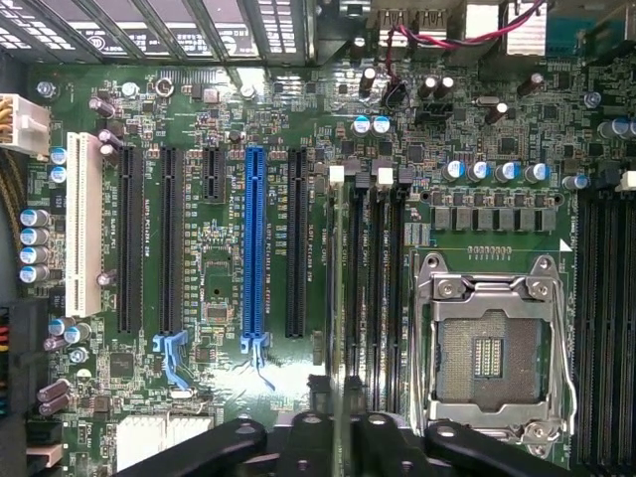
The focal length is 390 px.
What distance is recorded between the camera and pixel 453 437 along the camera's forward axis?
0.092 m

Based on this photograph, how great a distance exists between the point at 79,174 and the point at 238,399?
133 millimetres

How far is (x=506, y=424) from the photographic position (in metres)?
0.191

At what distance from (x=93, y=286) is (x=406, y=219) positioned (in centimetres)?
15.6

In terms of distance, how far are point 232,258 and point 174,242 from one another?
2.9 centimetres

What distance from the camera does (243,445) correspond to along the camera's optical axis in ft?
0.284

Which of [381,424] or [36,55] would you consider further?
[36,55]

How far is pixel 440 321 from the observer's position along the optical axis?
0.191 metres

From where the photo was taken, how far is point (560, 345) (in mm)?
192

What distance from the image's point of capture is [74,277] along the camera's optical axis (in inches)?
7.10

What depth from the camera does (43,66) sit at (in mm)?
193

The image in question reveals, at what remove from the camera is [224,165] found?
193 millimetres

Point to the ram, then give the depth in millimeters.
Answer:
[337,297], 193 millimeters

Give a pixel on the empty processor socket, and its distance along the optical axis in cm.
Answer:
(488,349), 19.3 cm

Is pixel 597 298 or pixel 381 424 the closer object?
pixel 381 424

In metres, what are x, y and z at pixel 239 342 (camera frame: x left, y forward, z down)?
(0.039, 0.195, 0.050)

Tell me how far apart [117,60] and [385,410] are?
0.218 metres

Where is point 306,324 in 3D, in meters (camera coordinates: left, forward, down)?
(0.005, 0.194, 0.040)
